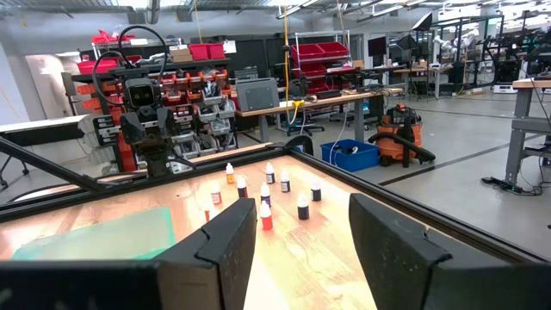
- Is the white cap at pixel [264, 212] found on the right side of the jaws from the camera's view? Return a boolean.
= false
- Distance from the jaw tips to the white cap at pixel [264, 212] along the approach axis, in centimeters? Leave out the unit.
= 29.5
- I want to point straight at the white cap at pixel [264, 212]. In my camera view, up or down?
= down
